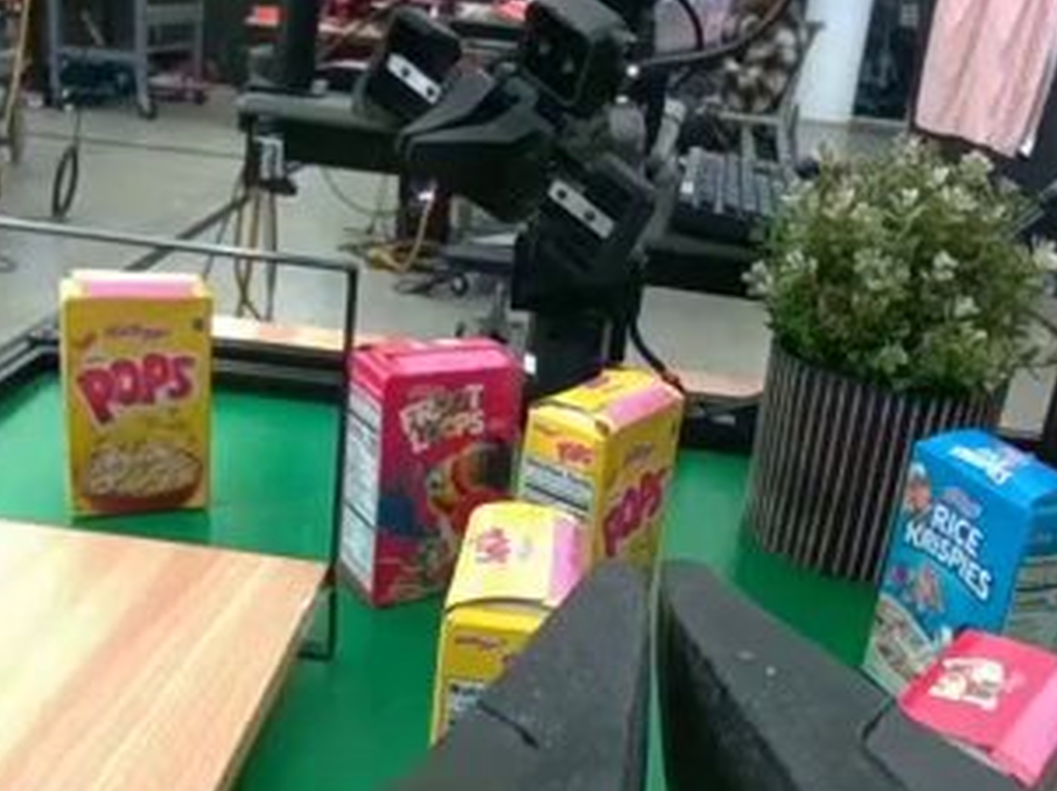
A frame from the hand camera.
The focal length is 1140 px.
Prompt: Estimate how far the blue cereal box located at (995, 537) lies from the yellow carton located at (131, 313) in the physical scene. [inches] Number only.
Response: 16.6

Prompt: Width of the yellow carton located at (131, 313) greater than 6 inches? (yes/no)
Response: No

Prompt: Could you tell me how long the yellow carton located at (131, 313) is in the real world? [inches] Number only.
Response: 5.0

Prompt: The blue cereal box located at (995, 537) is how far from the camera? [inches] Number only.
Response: 18.1

